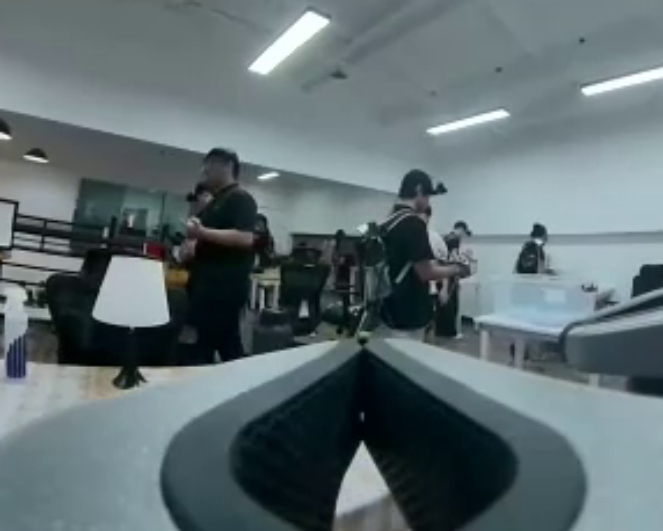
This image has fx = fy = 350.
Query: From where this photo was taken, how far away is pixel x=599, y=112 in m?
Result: 3.64 m.
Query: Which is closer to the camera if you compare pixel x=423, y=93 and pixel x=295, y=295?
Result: Pixel x=295, y=295.
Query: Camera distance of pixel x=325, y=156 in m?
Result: 4.94 m.
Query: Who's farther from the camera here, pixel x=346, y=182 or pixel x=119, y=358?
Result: Pixel x=346, y=182.
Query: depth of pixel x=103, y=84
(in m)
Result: 3.17 m.
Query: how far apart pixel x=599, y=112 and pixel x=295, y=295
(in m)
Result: 4.57 m.
